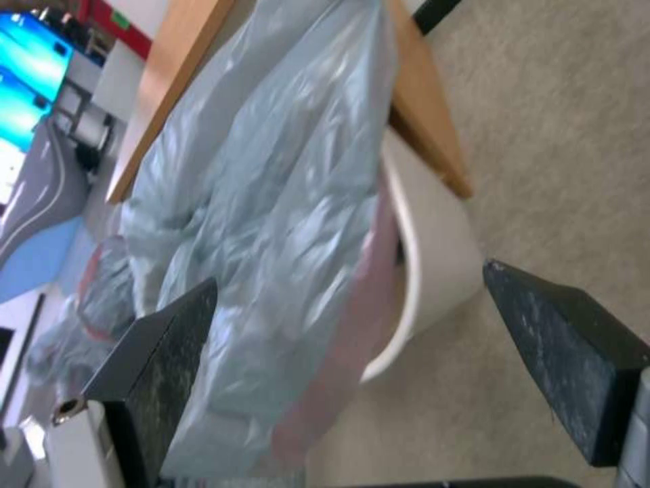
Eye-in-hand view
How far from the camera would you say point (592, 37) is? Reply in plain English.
Point (592, 37) sits about 1.6 ft away.
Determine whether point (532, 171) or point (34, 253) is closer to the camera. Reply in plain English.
Should be point (532, 171).
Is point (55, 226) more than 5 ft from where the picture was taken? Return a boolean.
True
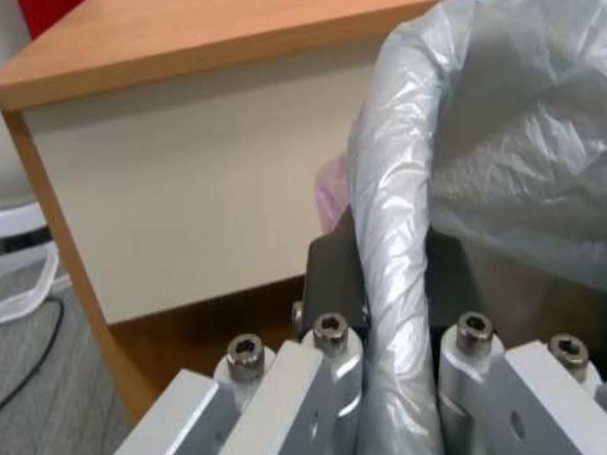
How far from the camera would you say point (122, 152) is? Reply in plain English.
Point (122, 152) sits about 1.0 ft away.
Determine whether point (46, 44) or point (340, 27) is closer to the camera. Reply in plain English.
Should be point (340, 27).
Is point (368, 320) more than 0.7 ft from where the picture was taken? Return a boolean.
False
